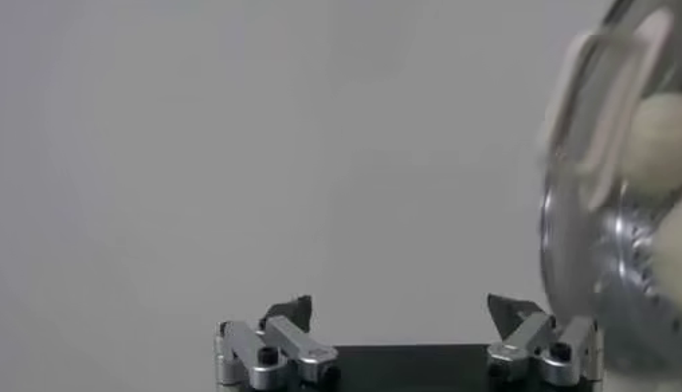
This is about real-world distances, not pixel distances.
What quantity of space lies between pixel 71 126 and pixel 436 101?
0.48 metres

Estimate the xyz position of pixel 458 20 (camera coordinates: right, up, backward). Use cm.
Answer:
(14.7, 21.8, -53.8)

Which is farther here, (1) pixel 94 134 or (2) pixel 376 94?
(1) pixel 94 134

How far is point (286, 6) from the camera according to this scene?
0.56 metres

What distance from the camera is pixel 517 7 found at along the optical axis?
1.736 feet

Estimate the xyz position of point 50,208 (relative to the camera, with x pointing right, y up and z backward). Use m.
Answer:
(-0.387, -0.017, -0.619)

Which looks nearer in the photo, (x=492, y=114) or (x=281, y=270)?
(x=492, y=114)

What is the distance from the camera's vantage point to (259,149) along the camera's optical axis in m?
0.58

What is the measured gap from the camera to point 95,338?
2.079 feet

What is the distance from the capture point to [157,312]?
622mm

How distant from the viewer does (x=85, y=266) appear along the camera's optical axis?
2.047 ft

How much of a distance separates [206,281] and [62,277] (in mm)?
198

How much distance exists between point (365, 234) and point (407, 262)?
66 millimetres

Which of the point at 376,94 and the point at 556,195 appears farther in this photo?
the point at 376,94

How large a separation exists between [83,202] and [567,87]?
0.60 metres

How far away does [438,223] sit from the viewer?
568 mm

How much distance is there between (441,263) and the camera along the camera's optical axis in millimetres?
573
